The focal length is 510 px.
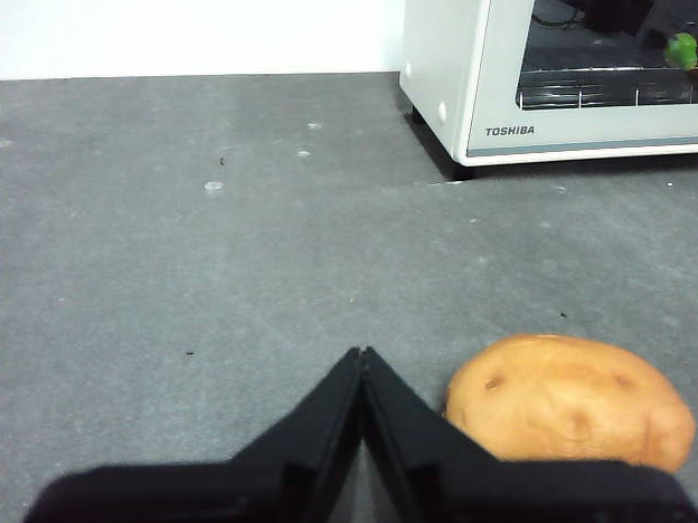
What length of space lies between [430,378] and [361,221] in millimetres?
160

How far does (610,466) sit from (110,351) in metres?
0.279

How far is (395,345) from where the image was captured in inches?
11.29

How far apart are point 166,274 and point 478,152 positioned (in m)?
0.259

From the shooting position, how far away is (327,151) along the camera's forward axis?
0.502 metres

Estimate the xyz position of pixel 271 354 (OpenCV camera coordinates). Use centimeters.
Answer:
(-4.3, 5.2, 28.1)

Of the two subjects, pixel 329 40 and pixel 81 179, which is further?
pixel 329 40

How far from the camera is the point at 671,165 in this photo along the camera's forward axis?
1.560ft

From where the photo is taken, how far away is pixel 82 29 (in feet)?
2.173

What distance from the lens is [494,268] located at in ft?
1.133

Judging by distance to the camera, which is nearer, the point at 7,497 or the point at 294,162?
the point at 7,497

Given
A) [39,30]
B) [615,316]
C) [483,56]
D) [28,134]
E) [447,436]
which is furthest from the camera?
[39,30]

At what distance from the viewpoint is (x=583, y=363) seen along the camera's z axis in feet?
0.664

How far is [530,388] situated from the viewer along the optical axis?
0.197 meters

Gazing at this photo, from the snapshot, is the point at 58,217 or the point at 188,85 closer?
the point at 58,217

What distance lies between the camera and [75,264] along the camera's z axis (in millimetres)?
346

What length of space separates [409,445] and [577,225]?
356mm

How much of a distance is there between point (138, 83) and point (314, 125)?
27.0 cm

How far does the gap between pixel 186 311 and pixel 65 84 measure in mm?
511

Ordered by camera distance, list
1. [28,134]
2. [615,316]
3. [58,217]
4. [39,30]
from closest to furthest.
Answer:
[615,316], [58,217], [28,134], [39,30]

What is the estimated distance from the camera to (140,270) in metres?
0.341

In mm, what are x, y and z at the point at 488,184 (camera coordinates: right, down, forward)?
(122, -67, 444)

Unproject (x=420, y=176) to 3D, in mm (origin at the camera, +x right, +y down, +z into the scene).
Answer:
(64, -78, 459)
